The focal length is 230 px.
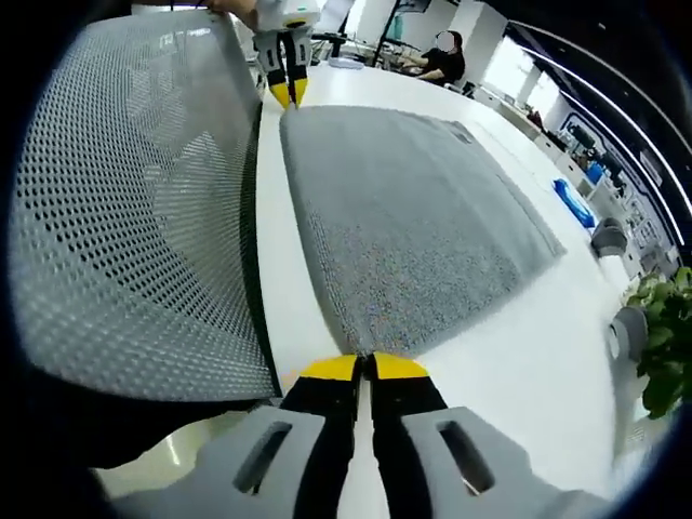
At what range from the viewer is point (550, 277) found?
212 millimetres

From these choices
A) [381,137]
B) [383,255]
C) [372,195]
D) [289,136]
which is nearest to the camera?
[383,255]

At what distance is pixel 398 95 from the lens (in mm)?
459

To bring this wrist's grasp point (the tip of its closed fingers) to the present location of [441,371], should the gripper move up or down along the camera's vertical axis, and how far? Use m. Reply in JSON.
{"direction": "down", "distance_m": 0.021}

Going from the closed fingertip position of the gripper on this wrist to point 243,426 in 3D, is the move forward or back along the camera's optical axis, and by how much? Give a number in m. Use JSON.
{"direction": "back", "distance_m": 0.083}

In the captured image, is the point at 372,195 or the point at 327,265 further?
the point at 372,195

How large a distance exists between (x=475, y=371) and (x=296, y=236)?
16.0 centimetres

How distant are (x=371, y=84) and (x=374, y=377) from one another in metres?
0.623

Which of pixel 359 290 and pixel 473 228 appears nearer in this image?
pixel 359 290

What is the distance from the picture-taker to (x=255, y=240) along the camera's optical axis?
15.6cm

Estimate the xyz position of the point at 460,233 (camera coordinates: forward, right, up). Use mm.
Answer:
(201, 96, 18)

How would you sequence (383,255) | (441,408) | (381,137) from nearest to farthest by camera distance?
(441,408), (383,255), (381,137)

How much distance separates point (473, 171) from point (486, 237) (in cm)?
13.9

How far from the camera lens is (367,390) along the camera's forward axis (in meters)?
0.115

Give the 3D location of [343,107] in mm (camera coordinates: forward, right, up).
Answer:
(316, -24, 234)

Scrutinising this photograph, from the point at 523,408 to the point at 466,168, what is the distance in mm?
307

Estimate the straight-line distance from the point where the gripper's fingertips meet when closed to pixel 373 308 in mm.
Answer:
24

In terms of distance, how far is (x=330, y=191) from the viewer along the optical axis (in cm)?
19.2

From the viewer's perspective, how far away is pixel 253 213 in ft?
0.562

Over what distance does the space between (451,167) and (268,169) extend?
9.03 inches

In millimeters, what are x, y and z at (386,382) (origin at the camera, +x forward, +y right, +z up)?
(78, 11, -50)

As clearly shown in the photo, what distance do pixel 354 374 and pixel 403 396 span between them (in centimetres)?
2.6

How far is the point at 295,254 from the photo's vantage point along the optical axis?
15.1 cm

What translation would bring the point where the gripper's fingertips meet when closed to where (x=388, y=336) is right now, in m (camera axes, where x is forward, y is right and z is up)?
(0.004, 0.007, 0.004)

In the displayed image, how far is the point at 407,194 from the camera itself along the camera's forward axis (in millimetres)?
214

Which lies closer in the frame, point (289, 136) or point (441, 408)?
point (441, 408)

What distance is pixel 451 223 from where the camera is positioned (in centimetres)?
20.6
